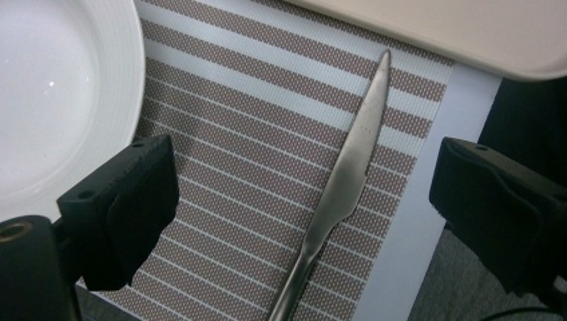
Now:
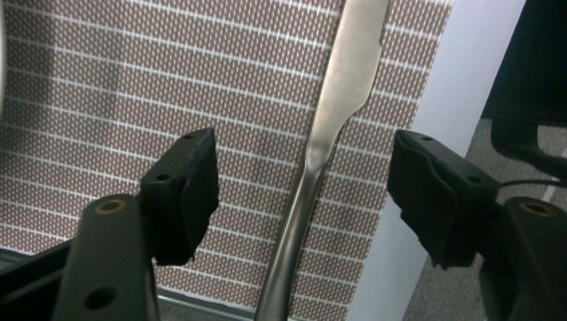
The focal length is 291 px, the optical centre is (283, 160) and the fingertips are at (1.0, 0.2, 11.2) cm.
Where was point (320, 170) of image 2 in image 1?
[312, 257]
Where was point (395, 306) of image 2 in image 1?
out of view
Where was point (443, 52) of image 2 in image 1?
[410, 190]
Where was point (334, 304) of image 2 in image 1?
out of view
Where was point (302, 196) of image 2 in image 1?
[295, 276]
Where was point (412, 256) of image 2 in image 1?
out of view
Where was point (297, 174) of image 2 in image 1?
[294, 258]
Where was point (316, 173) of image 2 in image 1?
[308, 259]
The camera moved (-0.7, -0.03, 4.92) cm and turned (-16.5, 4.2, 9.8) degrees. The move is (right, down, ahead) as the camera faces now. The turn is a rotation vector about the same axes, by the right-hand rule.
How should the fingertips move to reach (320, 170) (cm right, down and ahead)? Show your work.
In image 1: (312, 257)
Lens distortion: small
Without the rotation = (312, 257) rotated by (16.5, -4.2, -9.8) degrees = (298, 166)
Shift in x = 298 − 320 = -22 px
Pixels from centre = 298 − 283 = 15 px
Depth = (focal length × move right − pixels from centre × move ahead) ÷ shift = (291 × (-0.7) − 15 × 4.92) ÷ (-22) = (-203.7 − 73.8) ÷ (-22) = -277.5 ÷ (-22) = 12.6 cm
Right of the camera = (x − centre x) × depth ÷ focal length = (320 − 283) × 12.6 ÷ 291 = 1.6 cm
Down from the camera = (y − centre y) × depth ÷ focal length = (170 − 160) × 12.6 ÷ 291 = 0.4 cm
From the fingertips = (right, down, depth) − fingertips = (1.6, 0.4, 12.6) − (1.0, 0.2, 11.2) = (0.6, 0.2, 1.4) cm
Between the fingers? maybe
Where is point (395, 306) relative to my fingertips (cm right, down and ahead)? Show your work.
In image 1: out of view, so can't triangulate
Depth ≈ 14.8 cm
Right of the camera = (x − centre x) × depth ÷ focal length = (395 − 283) × 14.8 ÷ 291 = 5.7 cm
Down from the camera = (y − centre y) × depth ÷ focal length = (306 − 160) × 14.8 ÷ 291 = 7.4 cm
From the fingertips = (right, down, depth) − fingertips = (5.7, 7.4, 14.8) − (1.0, 0.2, 11.2) = (4.7, 7.2, 3.6) cm
Between the fingers? no
